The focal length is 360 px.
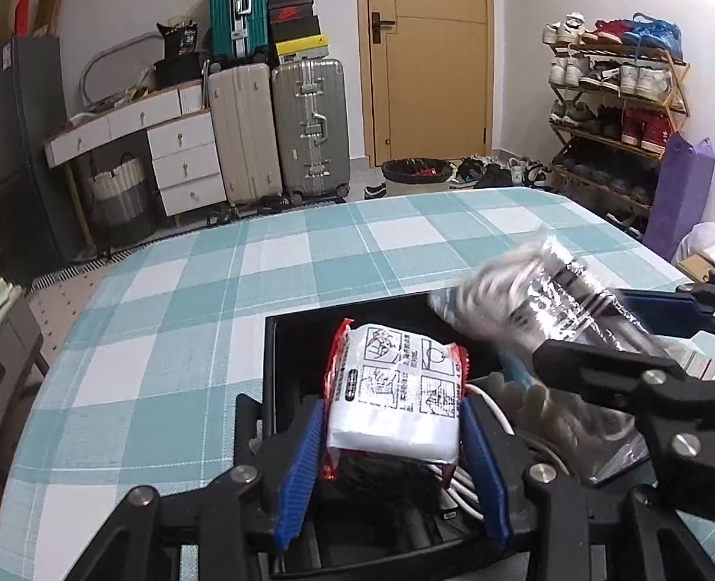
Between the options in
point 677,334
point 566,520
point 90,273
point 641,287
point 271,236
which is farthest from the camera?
point 90,273

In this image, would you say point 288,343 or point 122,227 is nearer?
point 288,343

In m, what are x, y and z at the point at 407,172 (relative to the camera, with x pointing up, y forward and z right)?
(0.444, 1.292, 0.180)

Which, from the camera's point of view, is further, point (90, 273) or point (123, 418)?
point (90, 273)

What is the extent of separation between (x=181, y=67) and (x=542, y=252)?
1.884 meters

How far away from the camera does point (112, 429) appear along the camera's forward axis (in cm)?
19.8

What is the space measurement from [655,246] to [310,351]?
4.710ft

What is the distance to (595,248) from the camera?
354mm

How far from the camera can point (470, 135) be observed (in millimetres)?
2324

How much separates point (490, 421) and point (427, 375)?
1.16 inches

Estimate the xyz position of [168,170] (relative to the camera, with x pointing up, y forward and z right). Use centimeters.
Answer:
(60.7, 156.8, -95.8)

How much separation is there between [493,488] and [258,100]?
179.0 cm

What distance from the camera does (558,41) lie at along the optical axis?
117.6 cm

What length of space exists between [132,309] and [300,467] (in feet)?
1.077

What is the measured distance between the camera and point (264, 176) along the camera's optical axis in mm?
1718

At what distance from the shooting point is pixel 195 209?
67.62 inches

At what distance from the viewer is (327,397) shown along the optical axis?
11.7cm

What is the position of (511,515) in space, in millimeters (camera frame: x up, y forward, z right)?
(-49, 62, 32)

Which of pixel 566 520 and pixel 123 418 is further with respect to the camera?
pixel 123 418

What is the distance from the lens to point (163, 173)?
1.568 m

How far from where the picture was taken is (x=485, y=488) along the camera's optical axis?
0.078 m

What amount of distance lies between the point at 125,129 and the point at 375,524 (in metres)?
1.922

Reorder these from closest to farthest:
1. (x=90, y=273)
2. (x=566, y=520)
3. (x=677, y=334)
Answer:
1. (x=566, y=520)
2. (x=677, y=334)
3. (x=90, y=273)
